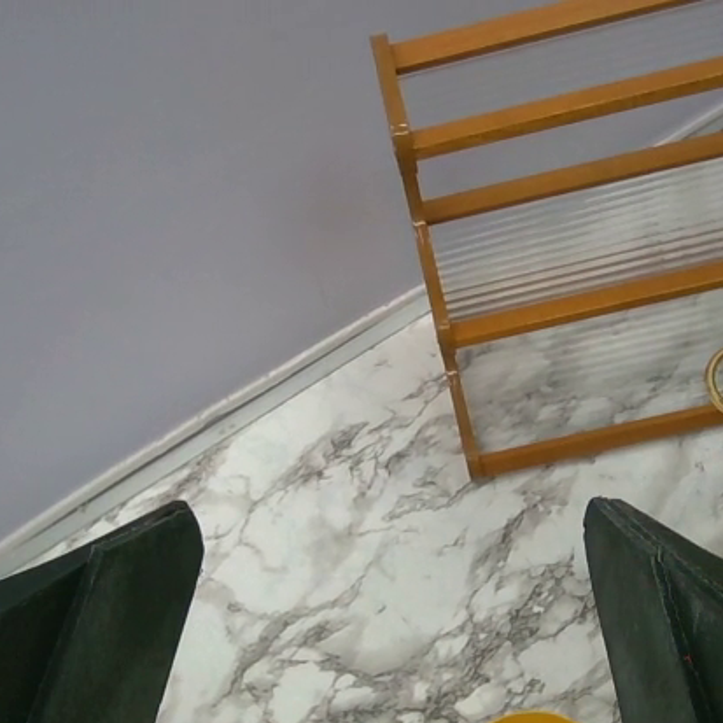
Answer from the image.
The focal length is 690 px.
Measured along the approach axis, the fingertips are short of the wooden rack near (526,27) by 39.0 cm.
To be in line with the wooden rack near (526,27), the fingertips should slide 7.5 cm right.
